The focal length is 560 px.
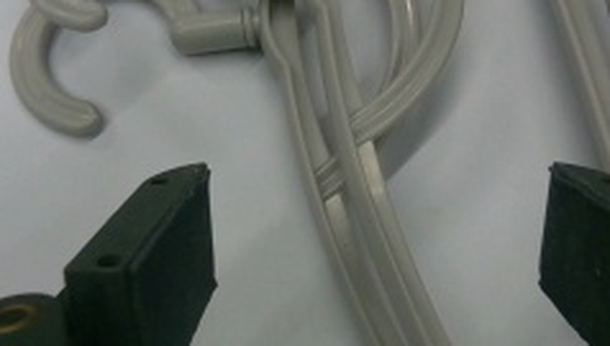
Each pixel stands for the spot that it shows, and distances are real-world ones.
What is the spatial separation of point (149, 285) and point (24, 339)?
15mm

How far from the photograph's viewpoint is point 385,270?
15.8 centimetres

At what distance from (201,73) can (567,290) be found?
13.7 cm

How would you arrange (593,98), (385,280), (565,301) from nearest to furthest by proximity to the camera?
(565,301) → (385,280) → (593,98)

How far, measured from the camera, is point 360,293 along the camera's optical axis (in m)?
0.159

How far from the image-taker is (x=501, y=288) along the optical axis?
16.2 cm

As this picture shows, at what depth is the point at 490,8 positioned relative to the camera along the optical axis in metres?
0.196

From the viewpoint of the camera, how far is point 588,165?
0.175 meters

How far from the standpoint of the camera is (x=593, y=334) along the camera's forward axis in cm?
8.5

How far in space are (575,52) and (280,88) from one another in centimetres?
10.2

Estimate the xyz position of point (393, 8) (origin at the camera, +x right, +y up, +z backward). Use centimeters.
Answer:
(3.1, 5.6, -18.9)

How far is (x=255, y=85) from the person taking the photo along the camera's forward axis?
18.7cm

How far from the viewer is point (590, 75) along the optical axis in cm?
18.3

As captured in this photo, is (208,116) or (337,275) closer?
(337,275)

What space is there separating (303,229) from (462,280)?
0.050m

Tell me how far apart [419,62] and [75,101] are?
111 millimetres

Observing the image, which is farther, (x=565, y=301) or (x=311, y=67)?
(x=311, y=67)

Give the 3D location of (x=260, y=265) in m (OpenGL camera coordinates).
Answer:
(-0.013, -0.027, -0.166)

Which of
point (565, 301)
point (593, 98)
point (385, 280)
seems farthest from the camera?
point (593, 98)

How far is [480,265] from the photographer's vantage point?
164 mm

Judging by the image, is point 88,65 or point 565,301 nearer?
point 565,301

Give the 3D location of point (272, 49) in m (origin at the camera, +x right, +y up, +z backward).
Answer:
(-0.010, 0.040, -0.181)

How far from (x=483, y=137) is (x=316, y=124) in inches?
2.15
